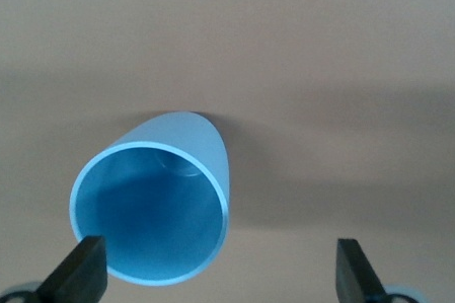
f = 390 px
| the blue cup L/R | Left. |
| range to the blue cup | 268 millimeters. |
